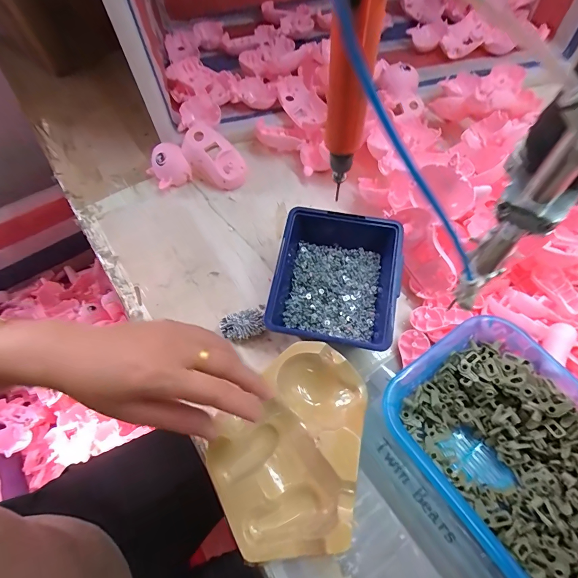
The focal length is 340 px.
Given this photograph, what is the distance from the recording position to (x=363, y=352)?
41.2 centimetres

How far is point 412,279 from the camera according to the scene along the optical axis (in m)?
0.45

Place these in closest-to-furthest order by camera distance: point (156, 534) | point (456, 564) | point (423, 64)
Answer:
point (456, 564)
point (156, 534)
point (423, 64)

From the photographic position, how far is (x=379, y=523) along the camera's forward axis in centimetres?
33.0

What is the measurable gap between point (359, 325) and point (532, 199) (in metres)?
0.28

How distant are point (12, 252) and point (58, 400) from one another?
18.38 inches

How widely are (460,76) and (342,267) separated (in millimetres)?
445

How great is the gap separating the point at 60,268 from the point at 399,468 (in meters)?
1.15

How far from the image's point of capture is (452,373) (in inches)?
14.47

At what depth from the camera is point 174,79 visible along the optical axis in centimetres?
64.2

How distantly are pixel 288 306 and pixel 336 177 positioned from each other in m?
0.17

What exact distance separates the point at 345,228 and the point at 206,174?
0.27 metres

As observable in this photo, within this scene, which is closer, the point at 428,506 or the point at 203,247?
the point at 428,506

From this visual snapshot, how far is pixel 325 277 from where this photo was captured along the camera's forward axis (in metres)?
0.45

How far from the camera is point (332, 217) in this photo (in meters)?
0.43

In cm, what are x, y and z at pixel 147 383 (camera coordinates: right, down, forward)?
(-9.2, 6.2, 21.9)

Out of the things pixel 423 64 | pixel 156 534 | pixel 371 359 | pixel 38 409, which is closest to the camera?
pixel 371 359

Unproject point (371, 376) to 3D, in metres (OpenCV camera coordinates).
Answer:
(0.099, 0.105, 0.404)

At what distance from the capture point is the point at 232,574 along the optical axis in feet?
1.51

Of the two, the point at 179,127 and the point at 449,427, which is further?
the point at 179,127

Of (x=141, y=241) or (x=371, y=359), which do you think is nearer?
(x=371, y=359)

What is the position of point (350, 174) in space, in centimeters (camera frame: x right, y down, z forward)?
(9.8, -18.3, 53.6)

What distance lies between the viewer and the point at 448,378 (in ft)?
1.21
